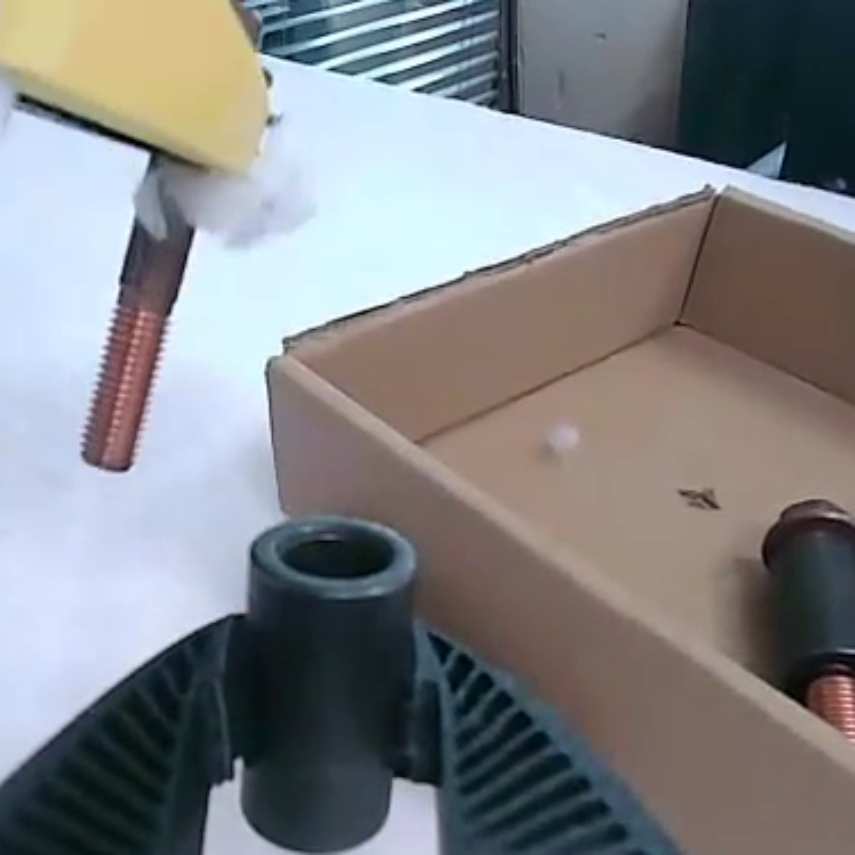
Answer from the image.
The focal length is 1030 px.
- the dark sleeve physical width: 1.0 in
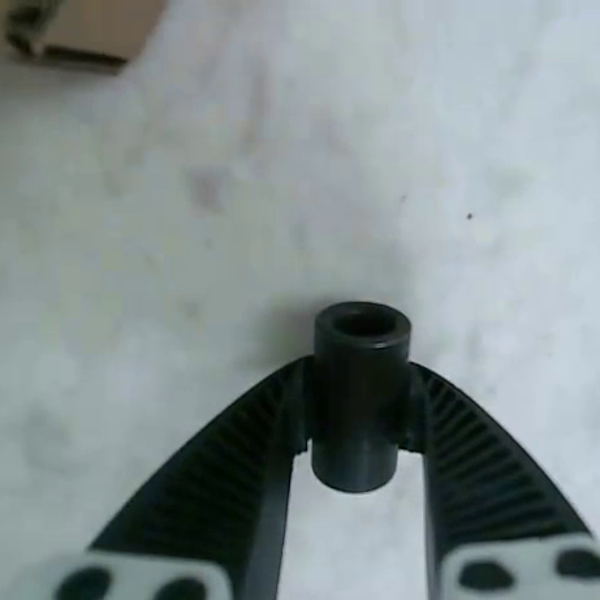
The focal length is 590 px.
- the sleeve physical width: 0.8 in
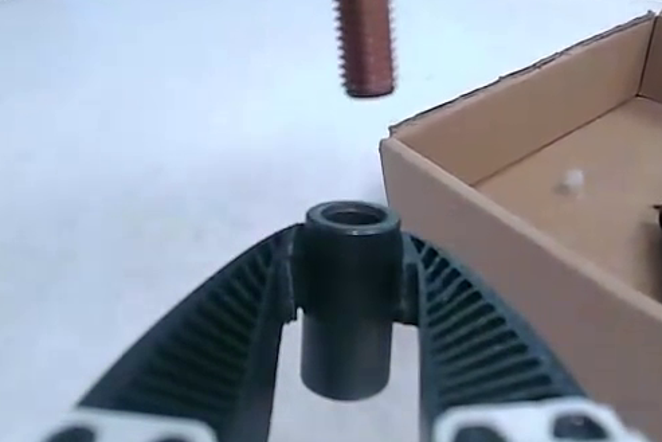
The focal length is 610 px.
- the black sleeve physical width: 0.8 in
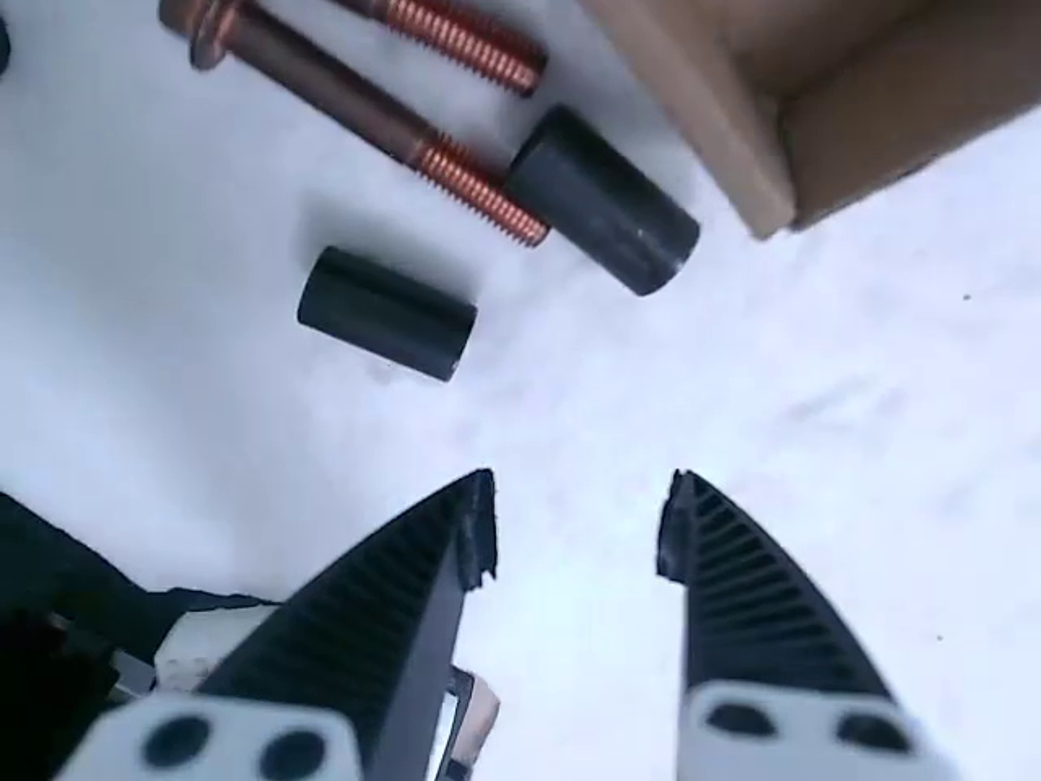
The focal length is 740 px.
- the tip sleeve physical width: 0.7 in
